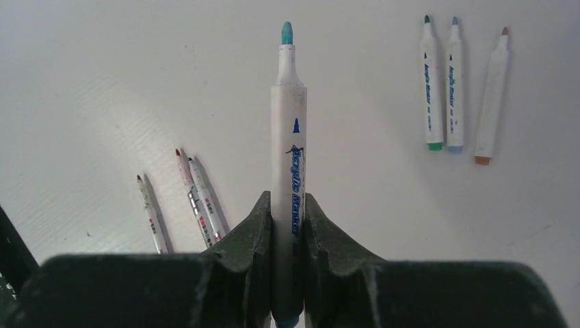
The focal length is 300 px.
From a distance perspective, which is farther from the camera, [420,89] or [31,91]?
[31,91]

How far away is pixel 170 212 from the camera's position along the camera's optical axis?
28.6cm

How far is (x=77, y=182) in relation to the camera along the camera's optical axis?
296mm

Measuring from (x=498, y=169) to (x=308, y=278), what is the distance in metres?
0.233

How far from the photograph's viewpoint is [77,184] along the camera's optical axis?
29.7 centimetres

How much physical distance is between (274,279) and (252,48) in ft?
0.724

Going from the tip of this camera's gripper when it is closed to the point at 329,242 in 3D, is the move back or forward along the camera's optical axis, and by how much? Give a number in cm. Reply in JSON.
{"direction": "back", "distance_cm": 6.4}

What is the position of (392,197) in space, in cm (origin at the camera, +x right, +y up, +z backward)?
(8.8, -2.9, -26.0)

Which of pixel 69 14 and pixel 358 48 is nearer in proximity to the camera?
pixel 358 48

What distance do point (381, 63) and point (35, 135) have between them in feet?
1.143

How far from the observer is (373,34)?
9.95 inches

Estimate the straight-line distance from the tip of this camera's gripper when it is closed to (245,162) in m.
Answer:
0.132

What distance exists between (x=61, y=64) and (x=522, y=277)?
379mm

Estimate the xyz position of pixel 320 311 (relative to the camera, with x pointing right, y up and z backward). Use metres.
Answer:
(0.006, -0.030, -0.060)

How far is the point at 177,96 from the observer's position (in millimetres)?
278

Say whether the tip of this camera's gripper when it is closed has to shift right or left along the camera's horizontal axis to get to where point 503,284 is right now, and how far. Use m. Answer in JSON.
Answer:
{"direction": "right", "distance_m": 0.025}

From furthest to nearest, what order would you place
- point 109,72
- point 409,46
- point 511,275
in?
1. point 109,72
2. point 409,46
3. point 511,275

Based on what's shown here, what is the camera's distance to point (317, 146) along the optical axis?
0.265 metres

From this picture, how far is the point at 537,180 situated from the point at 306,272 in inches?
9.89

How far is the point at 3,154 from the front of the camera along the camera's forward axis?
30.5cm

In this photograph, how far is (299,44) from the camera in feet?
0.856

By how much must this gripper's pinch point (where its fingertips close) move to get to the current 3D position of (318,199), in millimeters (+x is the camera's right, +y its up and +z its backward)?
(25, -15, -119)

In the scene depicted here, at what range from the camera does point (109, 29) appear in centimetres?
28.1

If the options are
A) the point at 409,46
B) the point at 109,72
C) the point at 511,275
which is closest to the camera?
the point at 511,275

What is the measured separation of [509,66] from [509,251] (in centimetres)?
15.7

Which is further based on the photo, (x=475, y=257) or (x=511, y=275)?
(x=475, y=257)

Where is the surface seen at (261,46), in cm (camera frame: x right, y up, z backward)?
(-2.8, 10.6, -26.5)
